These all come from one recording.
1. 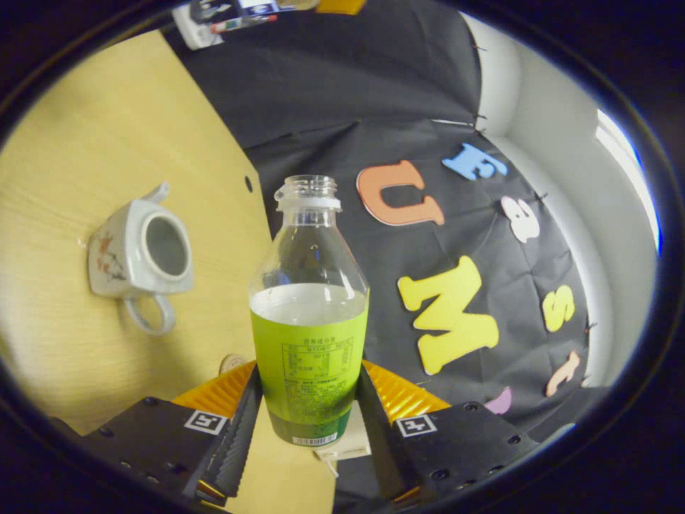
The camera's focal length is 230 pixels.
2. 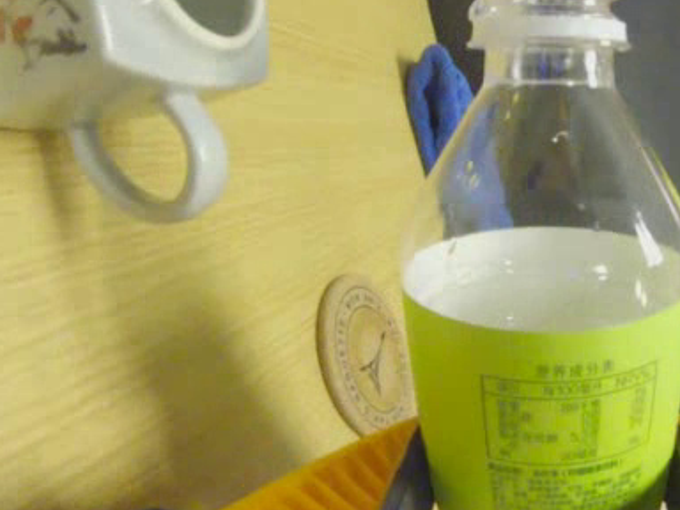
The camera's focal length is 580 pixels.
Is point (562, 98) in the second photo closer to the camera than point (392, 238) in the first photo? yes
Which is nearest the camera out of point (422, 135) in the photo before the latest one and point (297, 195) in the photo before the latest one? point (297, 195) in the photo before the latest one
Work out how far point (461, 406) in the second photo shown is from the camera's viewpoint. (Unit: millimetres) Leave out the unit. 104
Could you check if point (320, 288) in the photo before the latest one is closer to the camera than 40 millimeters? no
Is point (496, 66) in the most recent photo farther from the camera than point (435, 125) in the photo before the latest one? no
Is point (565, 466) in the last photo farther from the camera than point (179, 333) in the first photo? no
